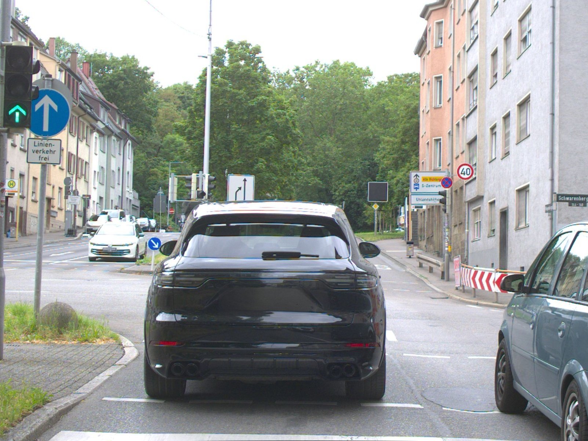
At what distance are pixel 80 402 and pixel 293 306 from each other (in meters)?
1.89

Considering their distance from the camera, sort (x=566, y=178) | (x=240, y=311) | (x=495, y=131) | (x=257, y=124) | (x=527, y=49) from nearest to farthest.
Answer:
(x=240, y=311), (x=566, y=178), (x=527, y=49), (x=495, y=131), (x=257, y=124)

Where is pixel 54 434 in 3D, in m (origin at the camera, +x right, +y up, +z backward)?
(-1.63, -1.45, -8.56)

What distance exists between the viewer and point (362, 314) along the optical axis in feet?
30.9

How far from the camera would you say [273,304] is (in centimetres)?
940

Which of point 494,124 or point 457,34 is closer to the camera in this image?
point 494,124

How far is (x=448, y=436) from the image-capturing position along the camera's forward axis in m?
9.06

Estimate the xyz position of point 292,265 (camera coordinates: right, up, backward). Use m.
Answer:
(-0.01, -0.34, -9.45)

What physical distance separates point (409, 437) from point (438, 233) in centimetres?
6014

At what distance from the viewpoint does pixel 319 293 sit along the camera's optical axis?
9.30 metres

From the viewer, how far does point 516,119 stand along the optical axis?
42.9 metres

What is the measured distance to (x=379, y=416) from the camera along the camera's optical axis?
970 centimetres

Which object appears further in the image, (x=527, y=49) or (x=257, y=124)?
(x=257, y=124)

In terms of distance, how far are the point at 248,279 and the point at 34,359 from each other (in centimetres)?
401

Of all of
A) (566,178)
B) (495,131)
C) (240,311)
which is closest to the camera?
(240,311)

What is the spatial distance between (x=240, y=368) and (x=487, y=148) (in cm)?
3866

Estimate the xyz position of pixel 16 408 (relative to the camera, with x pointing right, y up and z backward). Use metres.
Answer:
(-1.88, -1.27, -8.55)

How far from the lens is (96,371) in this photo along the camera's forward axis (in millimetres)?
12214

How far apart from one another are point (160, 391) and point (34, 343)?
183 inches

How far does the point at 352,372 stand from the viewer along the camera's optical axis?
9910 millimetres

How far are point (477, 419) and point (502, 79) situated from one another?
37336 mm

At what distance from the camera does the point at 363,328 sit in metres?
9.48

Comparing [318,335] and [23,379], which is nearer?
[318,335]
